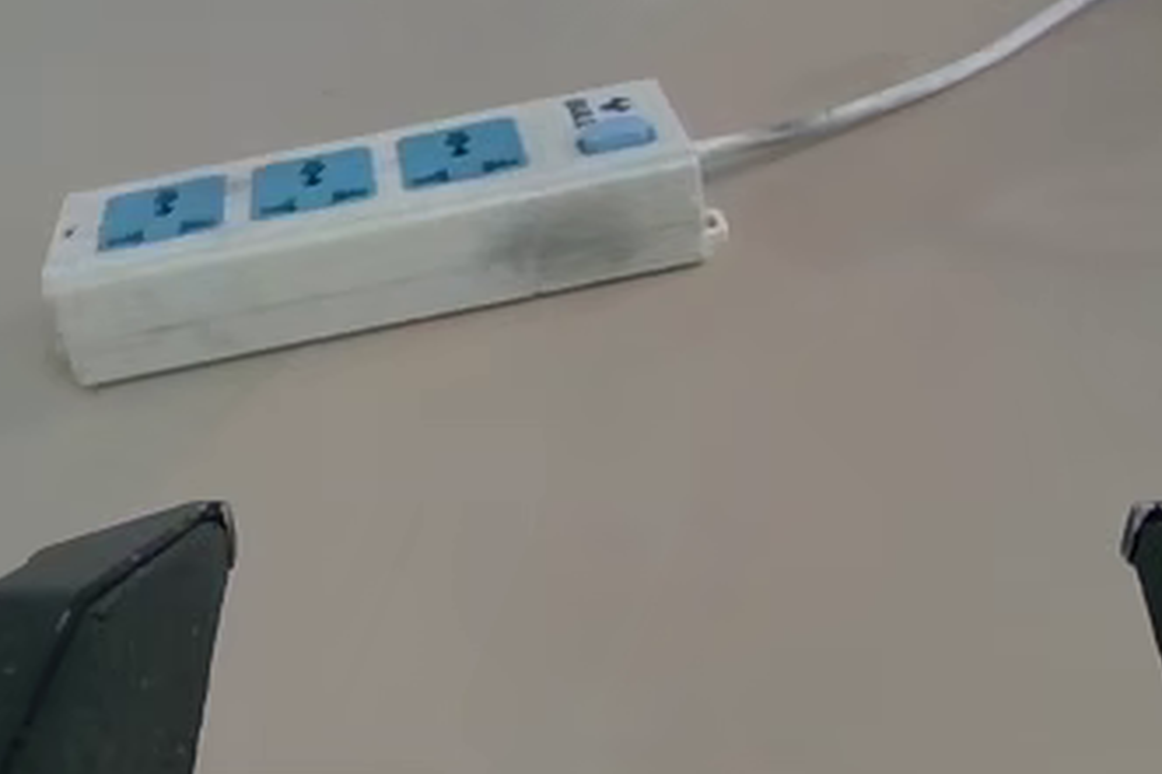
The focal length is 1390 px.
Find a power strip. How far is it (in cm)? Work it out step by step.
Position in the image: (540, 197)
Endpoints: (47, 297), (699, 165)
Span in the image = √((699 − 47)² + (297 − 165)²) = 665 px
True span ≈ 16.5 cm
Distance from the camera = focal length × true span ÷ span in the image = 1390 × 16.5 ÷ 665 = 34.5 cm
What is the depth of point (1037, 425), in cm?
29.1
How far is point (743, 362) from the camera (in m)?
0.323
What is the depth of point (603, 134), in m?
0.358
